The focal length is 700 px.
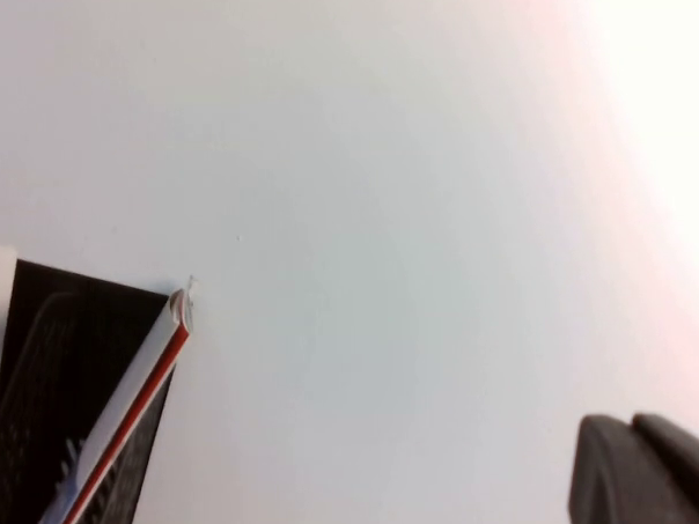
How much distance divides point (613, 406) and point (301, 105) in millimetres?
363

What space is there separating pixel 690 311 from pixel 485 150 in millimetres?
229

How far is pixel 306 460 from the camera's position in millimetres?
558

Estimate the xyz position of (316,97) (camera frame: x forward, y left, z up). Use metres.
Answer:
(0.536, 0.025, 0.126)

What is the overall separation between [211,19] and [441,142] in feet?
0.648

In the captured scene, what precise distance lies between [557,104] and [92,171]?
1.199 feet

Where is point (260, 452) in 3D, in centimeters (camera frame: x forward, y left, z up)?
(55.1, 7.0, -15.1)

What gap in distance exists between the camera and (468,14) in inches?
21.74

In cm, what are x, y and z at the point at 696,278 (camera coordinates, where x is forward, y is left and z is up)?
(60.5, -29.5, -1.4)

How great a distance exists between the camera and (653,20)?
57.9 centimetres

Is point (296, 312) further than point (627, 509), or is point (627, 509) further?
point (296, 312)

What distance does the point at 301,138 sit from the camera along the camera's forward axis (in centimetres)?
53.7

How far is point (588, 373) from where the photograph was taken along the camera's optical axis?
0.595 meters

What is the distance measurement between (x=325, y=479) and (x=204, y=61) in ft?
1.108

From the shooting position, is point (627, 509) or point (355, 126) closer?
point (627, 509)

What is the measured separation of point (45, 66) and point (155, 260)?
0.157 meters

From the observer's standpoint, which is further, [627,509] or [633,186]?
[633,186]

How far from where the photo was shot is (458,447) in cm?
57.8

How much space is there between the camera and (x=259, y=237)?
538 millimetres

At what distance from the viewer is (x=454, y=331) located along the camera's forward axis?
1.872 feet

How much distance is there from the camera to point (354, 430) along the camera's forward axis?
0.562 m
